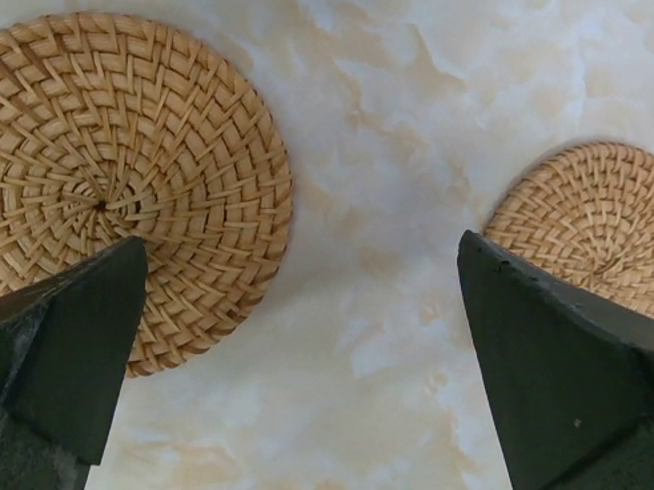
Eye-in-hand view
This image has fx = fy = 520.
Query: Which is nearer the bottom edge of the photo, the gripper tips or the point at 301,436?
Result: the point at 301,436
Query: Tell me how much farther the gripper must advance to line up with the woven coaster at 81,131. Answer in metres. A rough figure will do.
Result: roughly 0.02 m
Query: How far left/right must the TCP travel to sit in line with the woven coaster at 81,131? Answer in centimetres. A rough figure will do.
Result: 6 cm left
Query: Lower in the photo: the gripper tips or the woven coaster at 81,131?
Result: the gripper tips
